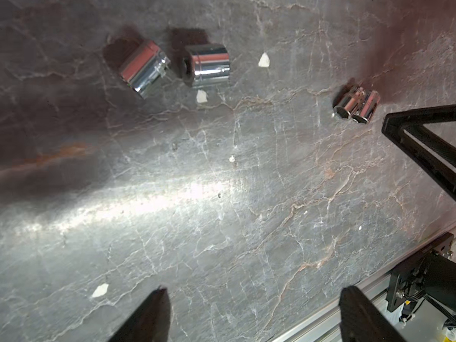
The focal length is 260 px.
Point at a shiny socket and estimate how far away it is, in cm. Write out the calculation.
Location: (146, 65)
Opposite edges: (129, 85), (161, 49)
Span in the image = √((161 - 129)² + (85 - 49)²) = 48 px
Real span ≈ 2.1 cm
Depth = focal length · real span / span in the image = 260 · 2.1 / 48 = 11.4 cm
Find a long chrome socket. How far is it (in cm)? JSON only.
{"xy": [353, 98], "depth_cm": 21.0}
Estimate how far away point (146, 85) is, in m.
0.119
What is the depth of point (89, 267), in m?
0.138
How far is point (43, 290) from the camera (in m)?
0.128
